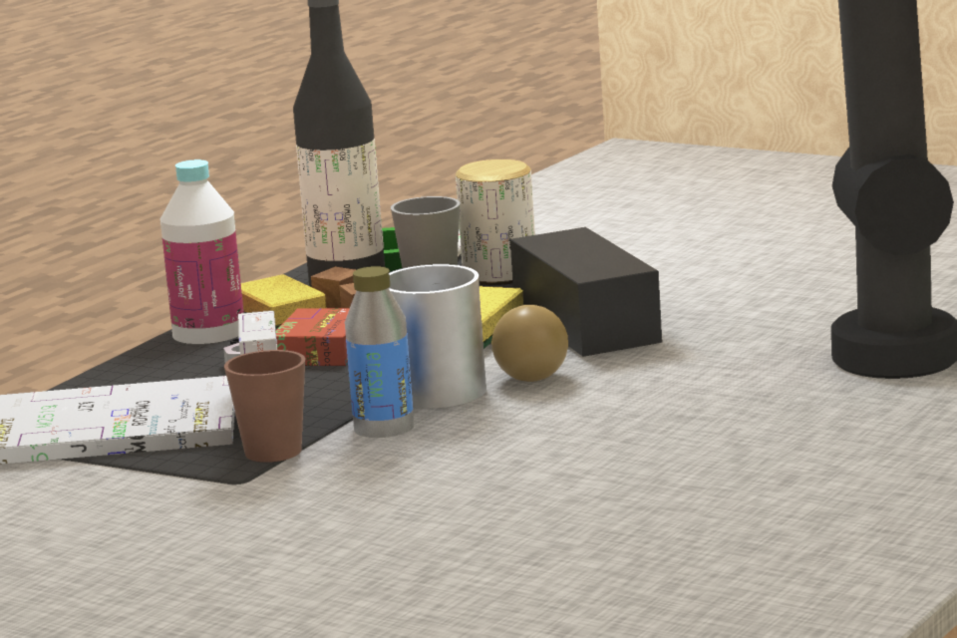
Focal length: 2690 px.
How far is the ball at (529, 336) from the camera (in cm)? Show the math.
Physical span ~ 6.5 cm
Endpoints: (529, 305), (529, 381)
Span in the image = 381 - 305 = 76 px
Depth = focal length * physical span / span in the image = 2690 * 6.5 / 76 = 230.1 cm
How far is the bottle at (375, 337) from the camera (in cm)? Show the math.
Physical span ~ 14.2 cm
Endpoints: (370, 267), (384, 437)
Span in the image = sqrt((384 - 370)**2 + (437 - 267)**2) = 171 px
Depth = focal length * physical span / span in the image = 2690 * 14.2 / 171 = 223.4 cm
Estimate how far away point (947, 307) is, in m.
2.468
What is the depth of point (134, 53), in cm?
712.6
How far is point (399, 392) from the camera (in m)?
2.227
